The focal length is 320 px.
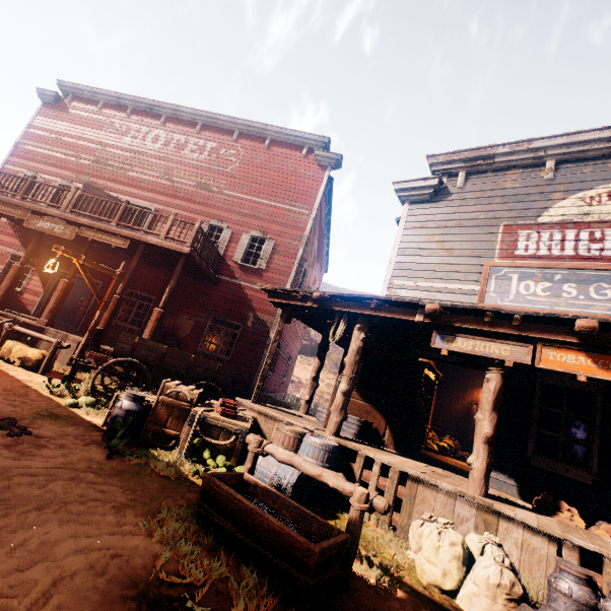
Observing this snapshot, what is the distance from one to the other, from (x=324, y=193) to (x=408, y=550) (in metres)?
13.8

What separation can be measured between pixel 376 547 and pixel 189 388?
12.0ft

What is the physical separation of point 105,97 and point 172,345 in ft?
46.4

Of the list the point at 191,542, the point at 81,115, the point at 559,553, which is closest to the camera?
the point at 191,542

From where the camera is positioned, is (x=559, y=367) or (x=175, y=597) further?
(x=559, y=367)

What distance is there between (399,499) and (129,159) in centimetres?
1782

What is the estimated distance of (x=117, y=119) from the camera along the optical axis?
53.9ft

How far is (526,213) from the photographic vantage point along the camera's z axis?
765 centimetres

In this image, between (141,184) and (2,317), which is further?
(141,184)

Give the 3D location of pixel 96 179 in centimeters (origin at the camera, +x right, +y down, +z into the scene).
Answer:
(-1016, -616, 1550)

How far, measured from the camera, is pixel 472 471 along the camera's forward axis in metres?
4.94

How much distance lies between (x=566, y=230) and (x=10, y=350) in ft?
44.6

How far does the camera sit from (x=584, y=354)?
15.2ft

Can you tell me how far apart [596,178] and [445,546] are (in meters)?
8.02

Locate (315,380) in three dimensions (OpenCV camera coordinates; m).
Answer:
(0.27, 2.16, 9.50)

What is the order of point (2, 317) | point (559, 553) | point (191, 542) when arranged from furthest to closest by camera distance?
point (2, 317), point (559, 553), point (191, 542)

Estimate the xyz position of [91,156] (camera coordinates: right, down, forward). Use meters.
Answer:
(-10.67, -7.43, 15.86)

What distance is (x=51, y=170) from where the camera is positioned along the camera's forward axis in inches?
620

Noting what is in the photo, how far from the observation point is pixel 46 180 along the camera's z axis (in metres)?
15.6

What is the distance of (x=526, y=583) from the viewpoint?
4.06 meters

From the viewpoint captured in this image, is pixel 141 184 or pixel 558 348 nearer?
pixel 558 348

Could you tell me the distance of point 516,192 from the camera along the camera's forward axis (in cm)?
796

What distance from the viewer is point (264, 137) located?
51.5 ft
